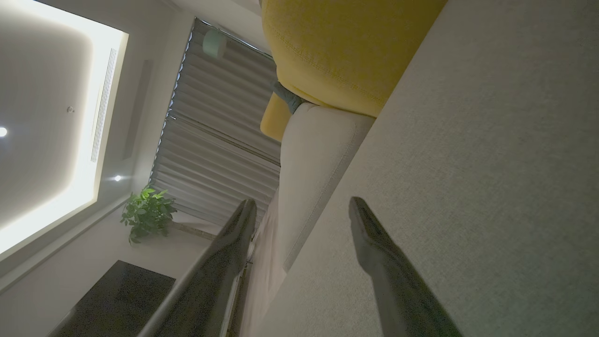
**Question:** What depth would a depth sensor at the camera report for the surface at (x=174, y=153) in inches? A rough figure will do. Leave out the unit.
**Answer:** 150

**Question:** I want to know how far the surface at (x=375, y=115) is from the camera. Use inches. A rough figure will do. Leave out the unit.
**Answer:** 24

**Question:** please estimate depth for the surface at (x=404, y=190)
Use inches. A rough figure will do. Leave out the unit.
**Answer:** 10

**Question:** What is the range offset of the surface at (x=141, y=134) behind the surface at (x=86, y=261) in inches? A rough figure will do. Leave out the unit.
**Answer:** 40

